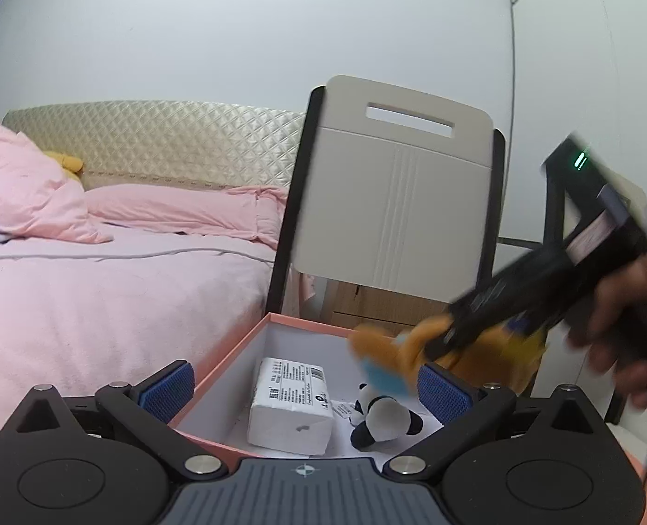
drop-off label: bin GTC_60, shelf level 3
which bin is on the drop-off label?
The label says bin GTC_60.
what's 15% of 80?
It's 12.
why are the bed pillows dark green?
They aren't green, the pillows are pink.
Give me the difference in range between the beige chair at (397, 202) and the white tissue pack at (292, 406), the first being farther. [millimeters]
The range offset of the beige chair at (397, 202) beyond the white tissue pack at (292, 406) is 187 mm.
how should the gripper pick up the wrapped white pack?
Close gently on its two opposite sides so the soft wrapper doesn't get crushed or torn.
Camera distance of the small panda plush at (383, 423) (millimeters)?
Looking through the camera, the small panda plush at (383, 423) is about 373 mm away.
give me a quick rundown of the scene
It's a bedroom with a pink bed on the left and a pale chair with a black frame behind an open box. The box holds a white package and a small black-and-white plush. On the right, a hand holds a black device next to a blurry orange soft item.
